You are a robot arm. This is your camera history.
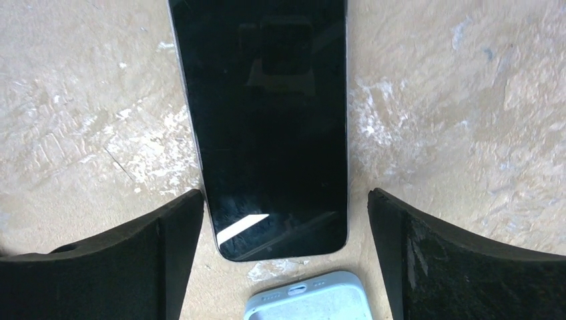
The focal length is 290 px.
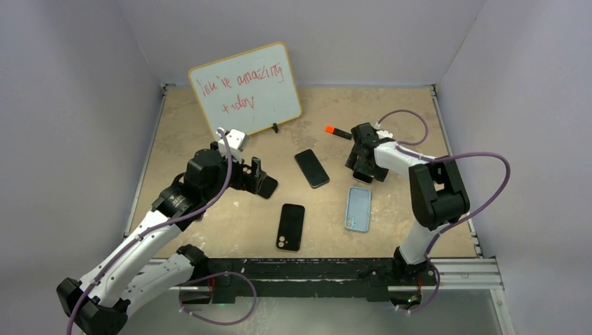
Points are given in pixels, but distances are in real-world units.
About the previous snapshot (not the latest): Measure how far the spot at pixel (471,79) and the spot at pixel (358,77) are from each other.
5.4cm
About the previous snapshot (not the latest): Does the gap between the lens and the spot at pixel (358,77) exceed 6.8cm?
yes
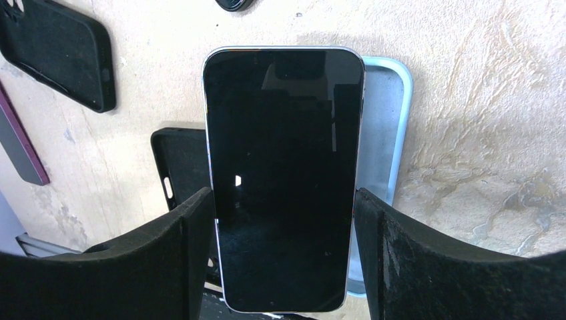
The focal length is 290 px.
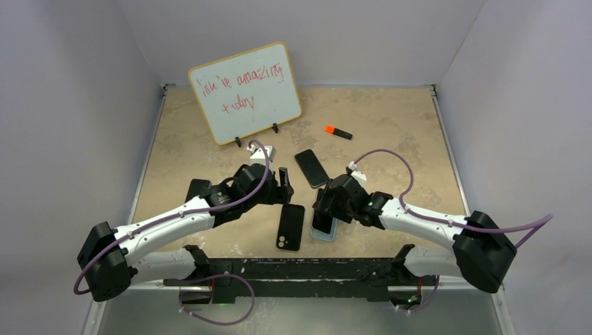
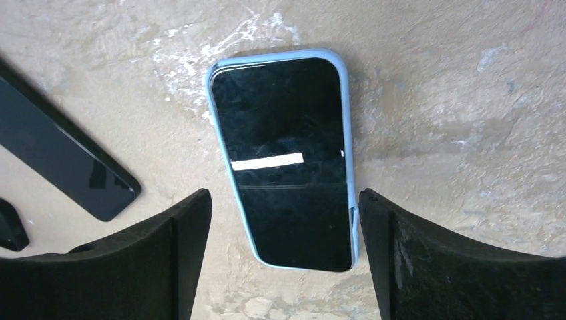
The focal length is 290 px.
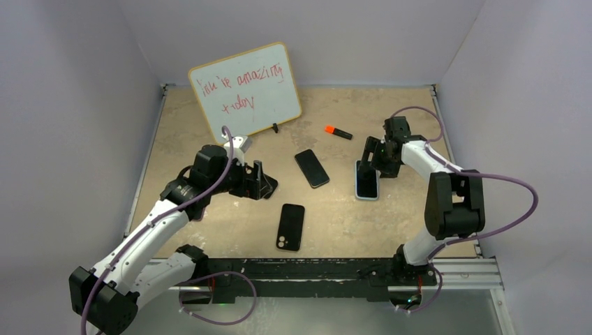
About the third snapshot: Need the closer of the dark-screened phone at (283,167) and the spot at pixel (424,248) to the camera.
the spot at pixel (424,248)
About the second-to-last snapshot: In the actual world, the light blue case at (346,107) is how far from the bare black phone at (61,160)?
22.2cm
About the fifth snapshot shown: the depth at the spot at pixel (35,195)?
27.1cm
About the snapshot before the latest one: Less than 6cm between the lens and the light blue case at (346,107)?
no
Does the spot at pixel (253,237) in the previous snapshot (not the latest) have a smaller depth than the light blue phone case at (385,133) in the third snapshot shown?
no
